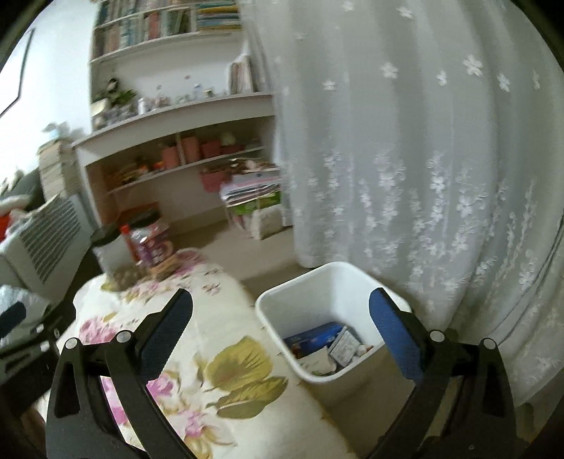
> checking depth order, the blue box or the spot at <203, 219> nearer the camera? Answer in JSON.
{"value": "blue box"}
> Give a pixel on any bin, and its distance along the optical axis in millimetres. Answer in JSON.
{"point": [282, 311], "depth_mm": 439}
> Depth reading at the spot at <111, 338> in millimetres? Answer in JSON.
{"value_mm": 306}
